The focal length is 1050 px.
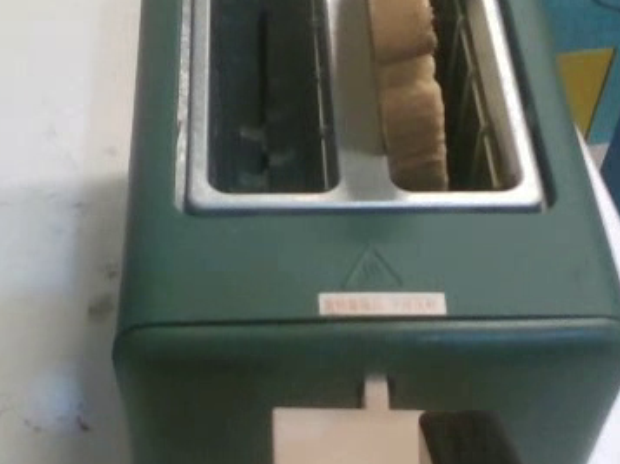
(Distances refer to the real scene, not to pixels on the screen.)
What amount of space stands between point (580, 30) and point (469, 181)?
0.912 metres

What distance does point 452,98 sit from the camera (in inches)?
13.49

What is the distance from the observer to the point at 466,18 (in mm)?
340

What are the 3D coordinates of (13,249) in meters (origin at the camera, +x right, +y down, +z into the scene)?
(-0.132, 0.008, 0.465)

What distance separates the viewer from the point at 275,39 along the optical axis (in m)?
0.392

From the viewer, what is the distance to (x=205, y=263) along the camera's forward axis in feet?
0.838

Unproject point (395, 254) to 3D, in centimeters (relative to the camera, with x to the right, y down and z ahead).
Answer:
(2.1, 0.6, 25.9)

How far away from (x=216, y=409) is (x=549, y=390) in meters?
0.083

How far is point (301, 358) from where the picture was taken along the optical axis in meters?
0.245

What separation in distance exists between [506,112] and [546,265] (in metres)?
0.056

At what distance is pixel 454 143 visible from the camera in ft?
1.105

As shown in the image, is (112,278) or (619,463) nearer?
(619,463)

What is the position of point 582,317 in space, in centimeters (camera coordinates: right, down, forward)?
(6.5, 2.0, 25.1)

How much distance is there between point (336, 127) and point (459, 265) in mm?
57

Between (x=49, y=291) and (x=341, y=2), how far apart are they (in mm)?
198

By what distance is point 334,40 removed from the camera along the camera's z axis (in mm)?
314

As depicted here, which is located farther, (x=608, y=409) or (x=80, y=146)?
(x=80, y=146)

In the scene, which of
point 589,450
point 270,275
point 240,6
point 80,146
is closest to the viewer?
point 270,275

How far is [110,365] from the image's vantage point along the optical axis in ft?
1.400

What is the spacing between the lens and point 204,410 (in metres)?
0.259

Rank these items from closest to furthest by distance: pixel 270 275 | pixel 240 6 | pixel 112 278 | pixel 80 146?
pixel 270 275
pixel 240 6
pixel 112 278
pixel 80 146

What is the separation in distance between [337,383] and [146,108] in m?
0.097

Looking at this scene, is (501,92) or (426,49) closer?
(426,49)
